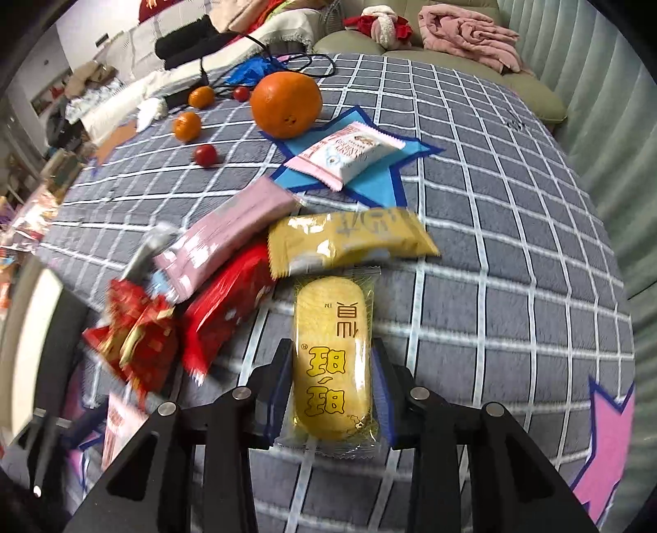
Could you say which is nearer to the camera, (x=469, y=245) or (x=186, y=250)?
(x=186, y=250)

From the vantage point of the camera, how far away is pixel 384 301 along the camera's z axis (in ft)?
0.448

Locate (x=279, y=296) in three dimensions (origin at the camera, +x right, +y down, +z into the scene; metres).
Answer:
(-0.029, 0.009, 0.141)

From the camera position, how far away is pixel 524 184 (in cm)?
17.6

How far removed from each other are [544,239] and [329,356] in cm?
19.0

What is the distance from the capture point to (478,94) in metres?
0.262

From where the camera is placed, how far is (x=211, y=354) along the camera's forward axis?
11.6 cm

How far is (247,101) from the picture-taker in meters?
0.256

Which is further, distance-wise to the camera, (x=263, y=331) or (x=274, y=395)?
(x=263, y=331)

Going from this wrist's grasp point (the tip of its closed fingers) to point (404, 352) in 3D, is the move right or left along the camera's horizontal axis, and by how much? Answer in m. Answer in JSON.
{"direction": "right", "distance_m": 0.037}

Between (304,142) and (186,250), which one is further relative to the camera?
(304,142)

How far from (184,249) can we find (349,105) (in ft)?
0.755

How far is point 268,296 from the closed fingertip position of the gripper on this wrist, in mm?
47

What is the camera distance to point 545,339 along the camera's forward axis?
11.9cm

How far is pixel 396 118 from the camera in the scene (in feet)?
0.712

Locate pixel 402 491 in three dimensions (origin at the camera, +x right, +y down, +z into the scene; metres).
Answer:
(0.036, 0.108, 0.092)

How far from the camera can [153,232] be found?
0.169 metres

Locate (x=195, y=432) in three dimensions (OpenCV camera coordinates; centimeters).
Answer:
(-4.3, 4.8, 6.1)

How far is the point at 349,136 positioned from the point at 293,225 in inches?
3.89

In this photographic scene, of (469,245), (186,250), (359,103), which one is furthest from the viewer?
(359,103)

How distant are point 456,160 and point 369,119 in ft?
0.313

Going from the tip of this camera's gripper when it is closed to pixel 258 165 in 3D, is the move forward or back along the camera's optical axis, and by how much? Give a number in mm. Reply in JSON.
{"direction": "forward", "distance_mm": 63}

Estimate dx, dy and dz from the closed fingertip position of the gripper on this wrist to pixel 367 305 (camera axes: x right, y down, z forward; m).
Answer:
(0.018, -0.024, 0.001)

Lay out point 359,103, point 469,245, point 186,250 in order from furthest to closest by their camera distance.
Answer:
point 359,103, point 469,245, point 186,250

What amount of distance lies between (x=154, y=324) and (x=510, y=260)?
22.1cm

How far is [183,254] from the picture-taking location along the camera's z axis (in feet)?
0.414

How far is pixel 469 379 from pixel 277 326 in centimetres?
10.9
